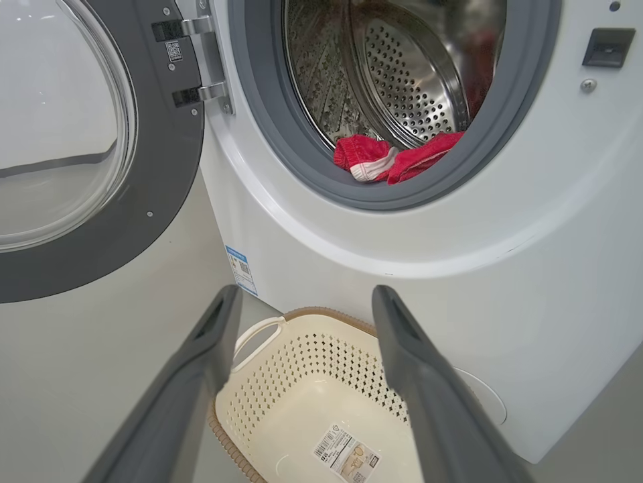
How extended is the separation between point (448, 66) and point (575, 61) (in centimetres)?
42.7

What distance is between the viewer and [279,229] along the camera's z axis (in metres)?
0.488

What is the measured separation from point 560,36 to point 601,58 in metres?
0.027

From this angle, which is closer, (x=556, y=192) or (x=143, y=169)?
(x=556, y=192)

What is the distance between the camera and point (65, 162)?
35.7cm

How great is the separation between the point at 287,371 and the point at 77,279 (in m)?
0.319

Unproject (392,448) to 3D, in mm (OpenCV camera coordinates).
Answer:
(92, 271, 435)

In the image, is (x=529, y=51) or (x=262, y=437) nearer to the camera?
(x=529, y=51)

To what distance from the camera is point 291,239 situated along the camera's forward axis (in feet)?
1.582

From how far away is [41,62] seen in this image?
0.303 meters

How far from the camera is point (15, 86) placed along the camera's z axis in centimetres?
30.0

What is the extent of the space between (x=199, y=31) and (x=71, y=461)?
0.599m

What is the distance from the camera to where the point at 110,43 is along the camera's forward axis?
1.064 ft

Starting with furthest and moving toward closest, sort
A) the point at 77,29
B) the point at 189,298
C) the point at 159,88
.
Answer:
the point at 189,298
the point at 159,88
the point at 77,29

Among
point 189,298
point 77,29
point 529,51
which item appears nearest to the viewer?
point 529,51

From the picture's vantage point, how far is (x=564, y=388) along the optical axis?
0.325 m

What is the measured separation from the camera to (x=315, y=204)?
44.0 cm

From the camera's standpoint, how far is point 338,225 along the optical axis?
0.433 meters

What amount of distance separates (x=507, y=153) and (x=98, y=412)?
0.643 metres

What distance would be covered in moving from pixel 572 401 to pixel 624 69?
291mm

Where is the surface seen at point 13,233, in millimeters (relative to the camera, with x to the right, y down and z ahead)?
(-355, -10, 343)

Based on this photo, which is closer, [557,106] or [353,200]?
[557,106]

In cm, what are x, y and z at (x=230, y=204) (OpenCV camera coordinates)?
(-15.5, -6.2, 54.4)
